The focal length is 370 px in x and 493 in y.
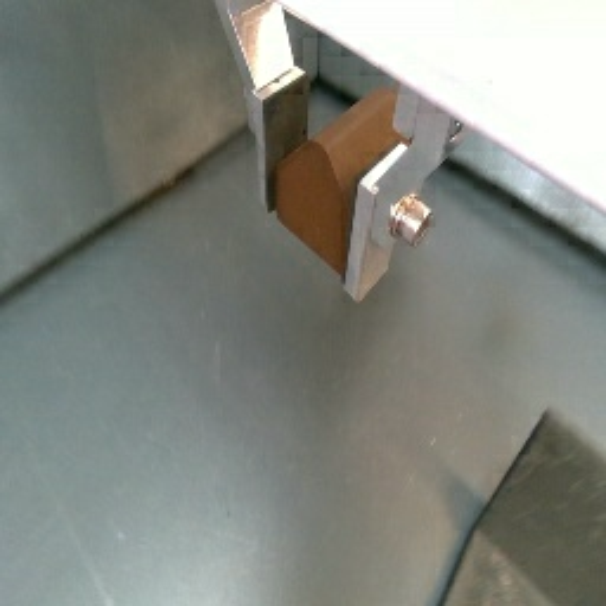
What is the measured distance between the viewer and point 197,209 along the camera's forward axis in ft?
0.724

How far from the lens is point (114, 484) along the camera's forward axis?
0.144 meters

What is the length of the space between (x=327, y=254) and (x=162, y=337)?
0.288 feet

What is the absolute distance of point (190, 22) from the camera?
22.6 centimetres

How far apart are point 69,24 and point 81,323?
0.384ft

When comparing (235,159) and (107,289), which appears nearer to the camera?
(107,289)

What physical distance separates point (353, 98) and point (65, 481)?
24.9 centimetres

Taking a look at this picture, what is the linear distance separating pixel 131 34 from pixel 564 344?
262mm

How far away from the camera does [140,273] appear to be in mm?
195

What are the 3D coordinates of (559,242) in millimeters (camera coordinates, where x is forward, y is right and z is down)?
(216, 155, -28)

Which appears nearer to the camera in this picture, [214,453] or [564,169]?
[564,169]

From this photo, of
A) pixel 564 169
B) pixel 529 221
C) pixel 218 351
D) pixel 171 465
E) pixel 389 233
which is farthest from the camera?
pixel 529 221

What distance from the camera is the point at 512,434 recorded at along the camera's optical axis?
0.159 m

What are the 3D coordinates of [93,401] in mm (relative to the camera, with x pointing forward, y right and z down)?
(160, -88, 31)

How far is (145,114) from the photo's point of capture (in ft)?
0.699

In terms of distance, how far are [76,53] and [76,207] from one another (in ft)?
0.198

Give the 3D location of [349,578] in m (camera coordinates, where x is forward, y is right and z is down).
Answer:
(0.131, 0.019, 0.073)

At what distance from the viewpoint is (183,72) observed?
0.737ft

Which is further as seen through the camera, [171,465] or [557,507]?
[171,465]

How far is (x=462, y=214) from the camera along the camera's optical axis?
227mm

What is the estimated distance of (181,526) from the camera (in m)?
0.138

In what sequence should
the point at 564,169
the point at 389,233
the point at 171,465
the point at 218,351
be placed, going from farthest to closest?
the point at 218,351 > the point at 171,465 > the point at 389,233 > the point at 564,169

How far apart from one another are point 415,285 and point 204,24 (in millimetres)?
177
